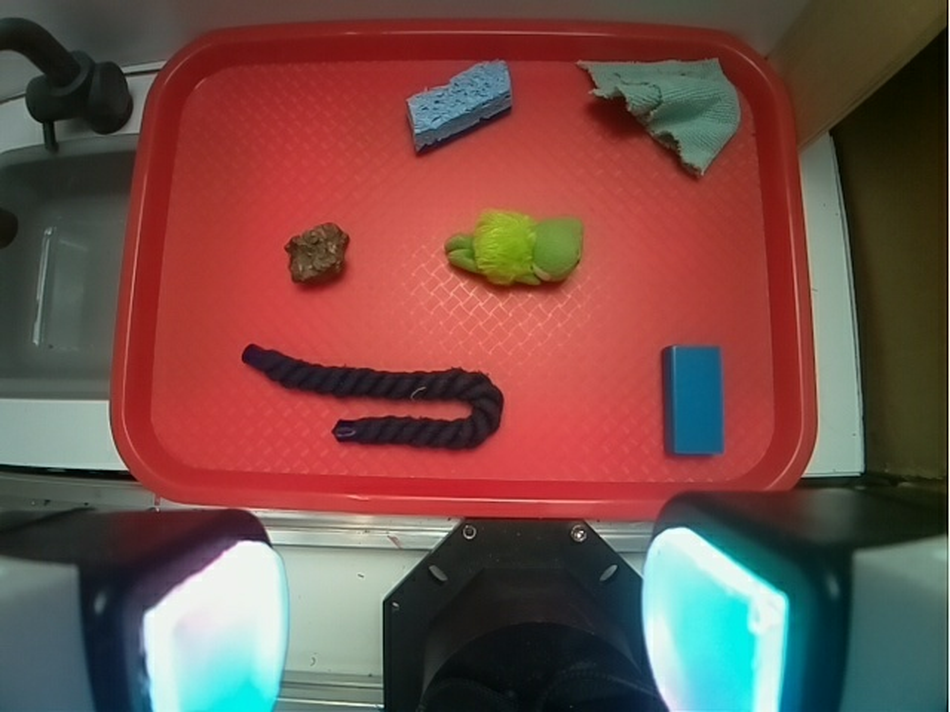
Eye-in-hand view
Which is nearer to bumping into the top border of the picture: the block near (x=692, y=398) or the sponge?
The sponge
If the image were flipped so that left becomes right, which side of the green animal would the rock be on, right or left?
Right
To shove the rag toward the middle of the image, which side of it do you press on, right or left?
Right
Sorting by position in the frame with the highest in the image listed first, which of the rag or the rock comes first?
The rag
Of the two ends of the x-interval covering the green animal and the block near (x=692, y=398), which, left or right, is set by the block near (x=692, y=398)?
Right
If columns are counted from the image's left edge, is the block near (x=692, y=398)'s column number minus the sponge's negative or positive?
Positive
